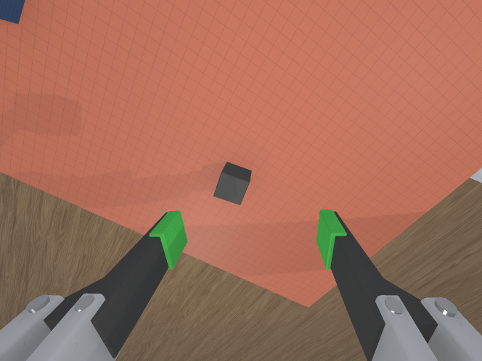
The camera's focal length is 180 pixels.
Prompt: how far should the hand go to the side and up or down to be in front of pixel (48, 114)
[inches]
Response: Left: 8.4 inches, up: 2.2 inches.

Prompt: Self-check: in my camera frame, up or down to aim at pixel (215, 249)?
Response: Down.

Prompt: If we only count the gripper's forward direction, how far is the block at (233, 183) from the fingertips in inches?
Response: 2.8 inches.

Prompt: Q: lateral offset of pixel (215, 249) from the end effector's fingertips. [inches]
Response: Left: 2.4 inches.

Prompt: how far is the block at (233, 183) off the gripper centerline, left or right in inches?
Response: Left: 0.9 inches.

